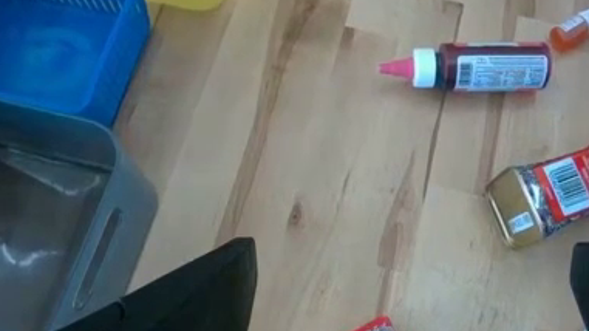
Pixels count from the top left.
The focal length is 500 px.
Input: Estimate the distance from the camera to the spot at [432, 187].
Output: 0.339 m
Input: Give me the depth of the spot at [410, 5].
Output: 0.388 m
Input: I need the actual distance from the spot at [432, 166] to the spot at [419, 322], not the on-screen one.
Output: 0.107 m
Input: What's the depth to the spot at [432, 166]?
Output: 0.344 m
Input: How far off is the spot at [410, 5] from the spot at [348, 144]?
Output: 0.127 m
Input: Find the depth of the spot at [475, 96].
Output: 0.357 m
